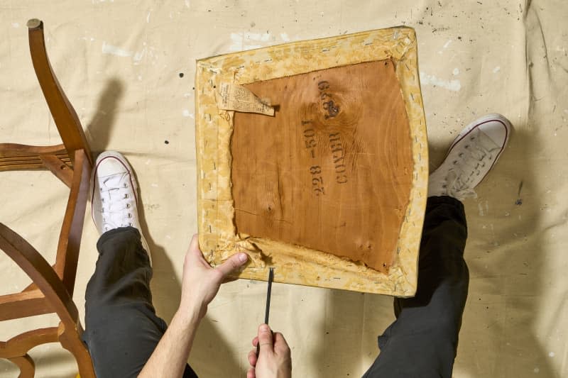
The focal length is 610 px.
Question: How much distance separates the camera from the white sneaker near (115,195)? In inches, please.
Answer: 53.3 inches, roughly.

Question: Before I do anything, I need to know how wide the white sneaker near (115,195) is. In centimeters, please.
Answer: I'd say 10.4 centimeters.

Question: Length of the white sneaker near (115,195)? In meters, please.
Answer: About 0.270 meters.

